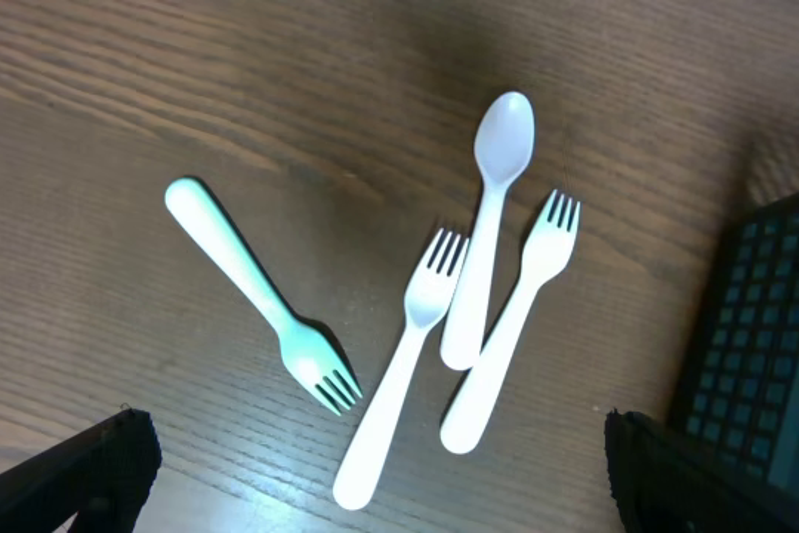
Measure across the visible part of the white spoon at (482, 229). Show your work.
Actual span: about 15.9 cm
Endpoints: (448, 366), (517, 92)
Apparent span = sqrt((517 - 448)^2 + (366 - 92)^2) = 283 px
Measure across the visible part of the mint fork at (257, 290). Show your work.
Actual span: about 15.9 cm
Endpoints: (173, 182), (348, 407)
Apparent span = sqrt((348 - 173)^2 + (407 - 182)^2) = 285 px
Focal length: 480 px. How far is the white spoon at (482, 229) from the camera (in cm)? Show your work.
Depth = focal length * actual span / apparent span = 480 * 15.9 / 283 = 27.0 cm
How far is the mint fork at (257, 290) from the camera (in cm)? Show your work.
Depth = focal length * actual span / apparent span = 480 * 15.9 / 285 = 26.8 cm
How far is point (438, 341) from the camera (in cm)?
27.2
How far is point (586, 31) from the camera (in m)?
0.292
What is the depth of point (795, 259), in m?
0.222
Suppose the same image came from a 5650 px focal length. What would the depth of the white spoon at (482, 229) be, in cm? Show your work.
Depth = focal length * actual span / apparent span = 5650 * 15.9 / 283 = 317.4 cm
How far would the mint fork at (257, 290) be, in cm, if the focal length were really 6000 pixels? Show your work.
Depth = focal length * actual span / apparent span = 6000 * 15.9 / 285 = 334.7 cm
